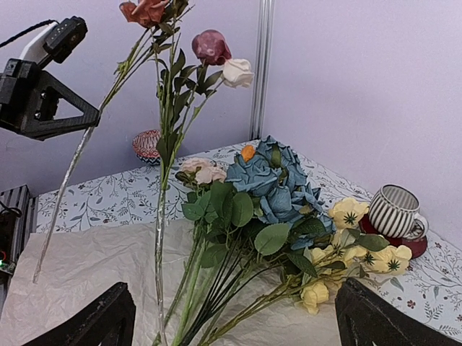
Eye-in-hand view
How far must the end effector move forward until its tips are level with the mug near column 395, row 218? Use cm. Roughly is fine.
23
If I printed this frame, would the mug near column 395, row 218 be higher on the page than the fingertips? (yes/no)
Yes.
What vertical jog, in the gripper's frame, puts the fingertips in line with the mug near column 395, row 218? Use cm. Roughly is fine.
down: 14
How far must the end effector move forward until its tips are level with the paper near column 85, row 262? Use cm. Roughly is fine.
16
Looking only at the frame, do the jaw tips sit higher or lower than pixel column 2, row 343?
Higher.
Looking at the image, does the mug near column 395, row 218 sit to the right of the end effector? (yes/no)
Yes.
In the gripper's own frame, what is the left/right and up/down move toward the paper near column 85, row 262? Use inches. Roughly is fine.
left: 9, then down: 7
